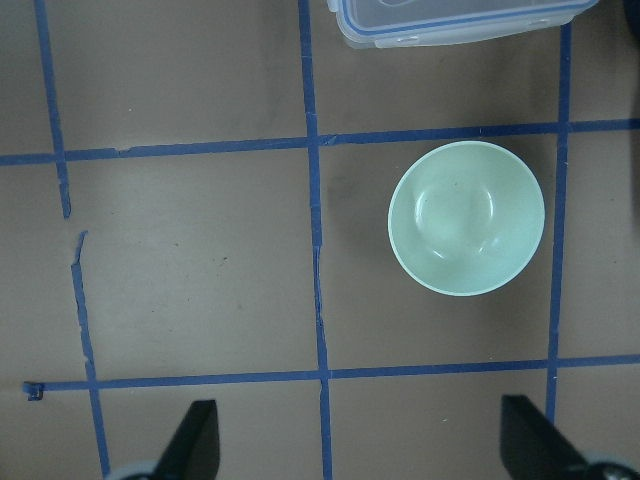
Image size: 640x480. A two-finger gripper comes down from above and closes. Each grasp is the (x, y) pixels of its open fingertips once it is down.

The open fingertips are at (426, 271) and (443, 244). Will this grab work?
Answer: No

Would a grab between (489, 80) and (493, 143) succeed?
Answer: No

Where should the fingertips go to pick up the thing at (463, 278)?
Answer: [[418, 290], [451, 225]]

